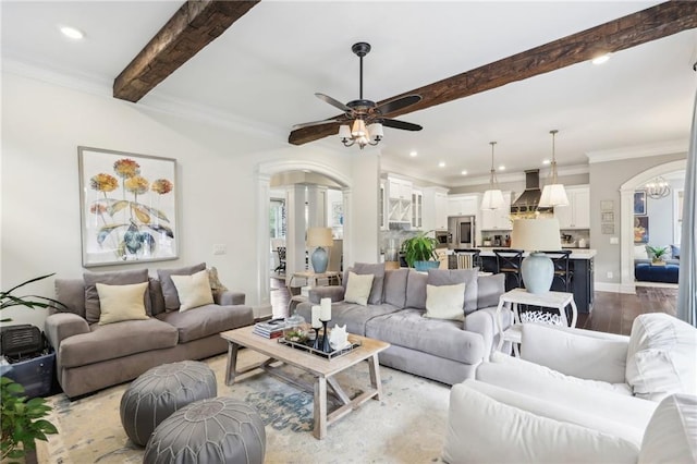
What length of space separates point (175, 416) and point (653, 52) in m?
4.66

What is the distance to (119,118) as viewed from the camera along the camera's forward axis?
12.2ft

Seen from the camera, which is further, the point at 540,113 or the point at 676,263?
the point at 676,263

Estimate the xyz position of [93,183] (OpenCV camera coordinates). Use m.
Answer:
(-2.69, -0.51, 3.53)

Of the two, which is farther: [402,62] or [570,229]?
[570,229]

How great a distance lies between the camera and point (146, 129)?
3.93 meters

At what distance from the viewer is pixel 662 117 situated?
4.81 meters

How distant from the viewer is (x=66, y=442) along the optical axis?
85.0 inches

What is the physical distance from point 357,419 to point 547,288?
2.16m

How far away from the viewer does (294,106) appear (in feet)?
14.2

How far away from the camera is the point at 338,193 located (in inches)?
346

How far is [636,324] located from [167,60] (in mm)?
3791

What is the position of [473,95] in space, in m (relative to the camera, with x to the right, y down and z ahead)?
(1.39, -1.52, 3.73)

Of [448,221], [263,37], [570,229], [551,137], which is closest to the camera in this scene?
[263,37]

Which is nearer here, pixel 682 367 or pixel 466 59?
pixel 682 367

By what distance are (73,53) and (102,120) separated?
719 millimetres

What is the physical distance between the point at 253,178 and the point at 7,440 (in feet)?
13.6

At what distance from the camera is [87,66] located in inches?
129

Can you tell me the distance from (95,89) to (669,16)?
16.5ft

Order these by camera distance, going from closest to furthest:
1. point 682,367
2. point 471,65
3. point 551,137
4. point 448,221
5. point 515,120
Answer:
point 682,367
point 471,65
point 515,120
point 551,137
point 448,221

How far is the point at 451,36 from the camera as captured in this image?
273 centimetres

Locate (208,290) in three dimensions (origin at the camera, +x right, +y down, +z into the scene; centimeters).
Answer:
(-159, 66, 383)

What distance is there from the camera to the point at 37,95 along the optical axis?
3217 mm
